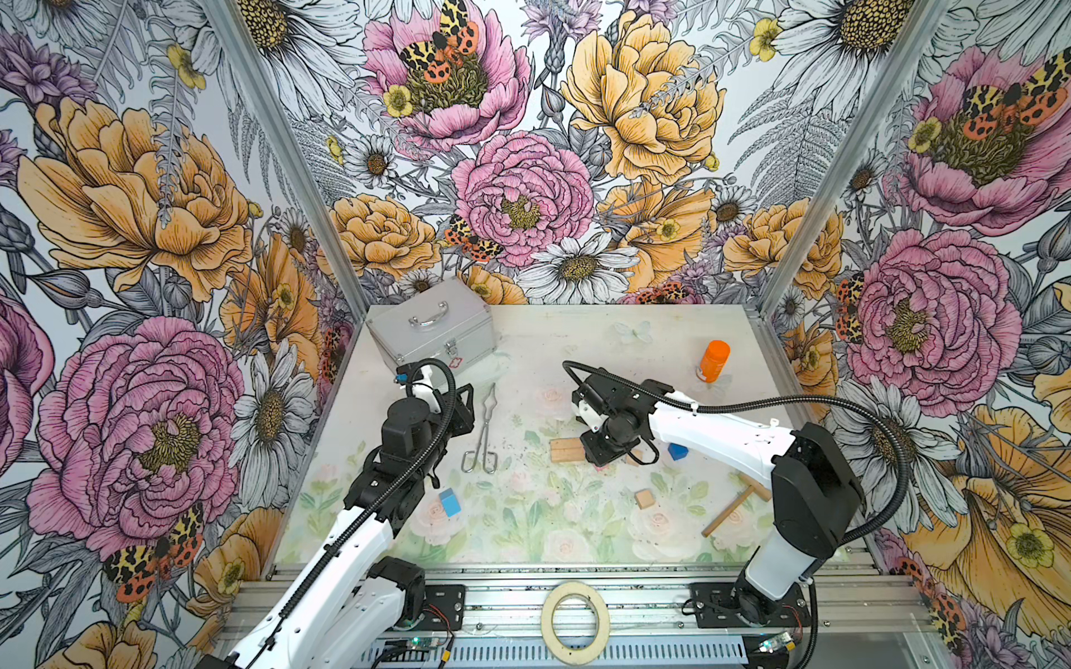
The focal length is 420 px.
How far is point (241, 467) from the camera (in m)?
0.774
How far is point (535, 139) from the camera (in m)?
0.902
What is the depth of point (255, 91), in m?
0.785
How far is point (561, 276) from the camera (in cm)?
118.1
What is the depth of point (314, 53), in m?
0.778
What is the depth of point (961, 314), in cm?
69.6
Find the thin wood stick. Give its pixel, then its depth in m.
(725, 512), 0.859 m
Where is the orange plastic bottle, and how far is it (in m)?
(718, 352), 1.015 m
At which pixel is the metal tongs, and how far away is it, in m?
(490, 457), 0.932 m
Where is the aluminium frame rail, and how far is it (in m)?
(460, 601), 0.752 m
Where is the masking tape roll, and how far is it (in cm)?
(582, 587), 74.8 cm
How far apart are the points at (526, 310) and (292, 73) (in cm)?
73.0
